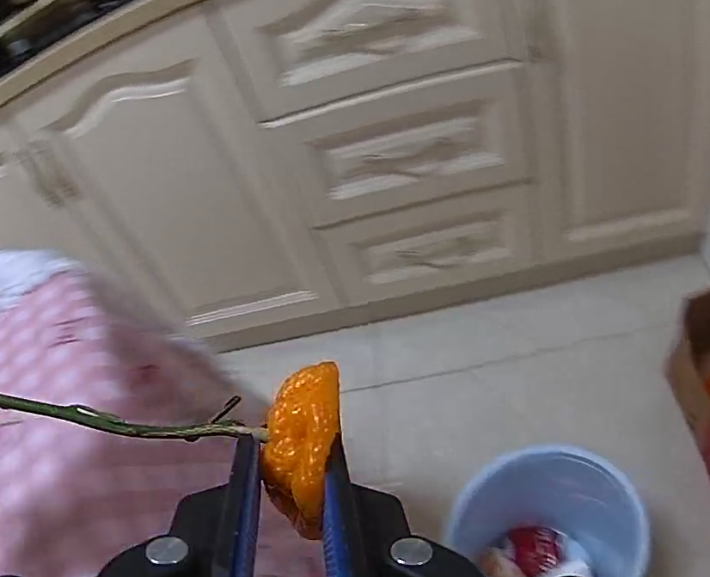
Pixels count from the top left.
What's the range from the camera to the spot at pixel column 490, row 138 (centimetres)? 82.7 centimetres
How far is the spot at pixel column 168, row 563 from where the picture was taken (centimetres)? 7.1 centimetres
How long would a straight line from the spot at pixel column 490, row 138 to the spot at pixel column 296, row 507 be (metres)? 0.810 metres
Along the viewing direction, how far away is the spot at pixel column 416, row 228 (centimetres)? 96.1 centimetres
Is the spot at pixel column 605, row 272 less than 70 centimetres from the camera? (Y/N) N
